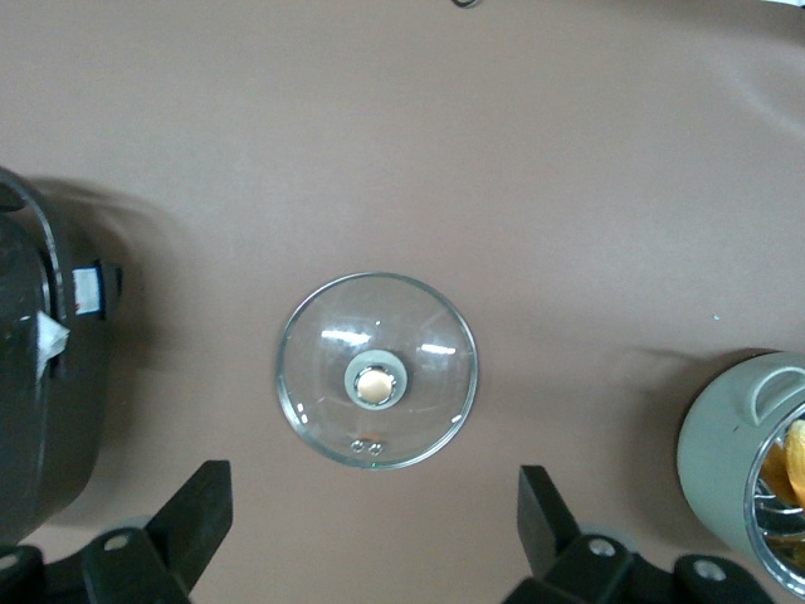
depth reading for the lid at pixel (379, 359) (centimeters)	57.1
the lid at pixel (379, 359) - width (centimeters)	24.0
